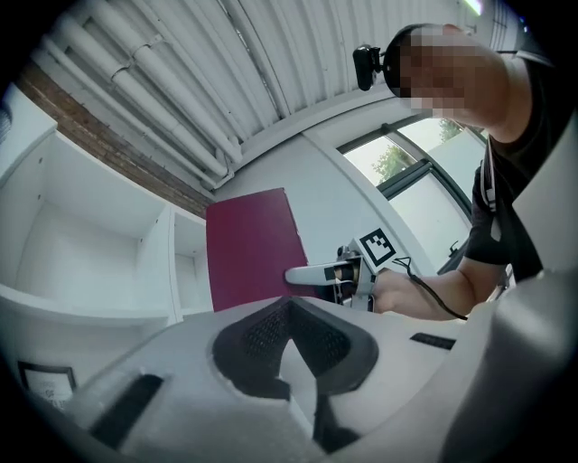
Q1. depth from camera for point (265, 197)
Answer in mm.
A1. 271 mm.

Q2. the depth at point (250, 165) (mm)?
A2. 1228 mm.

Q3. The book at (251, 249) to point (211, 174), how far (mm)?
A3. 1051 mm.

